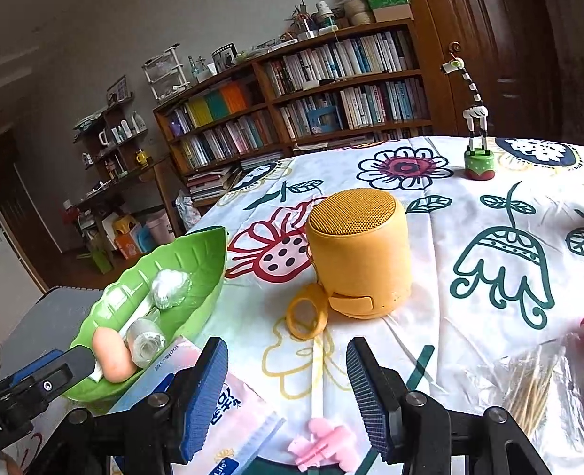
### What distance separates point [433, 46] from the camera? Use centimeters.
Point [433, 46] sits about 112.5 cm away.

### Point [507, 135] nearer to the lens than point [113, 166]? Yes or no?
Yes.

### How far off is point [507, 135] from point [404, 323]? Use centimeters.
Just about 164.3 cm.

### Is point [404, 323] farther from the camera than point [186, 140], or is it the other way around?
Point [186, 140] is the farther one.

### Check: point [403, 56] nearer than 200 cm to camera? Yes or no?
Yes.

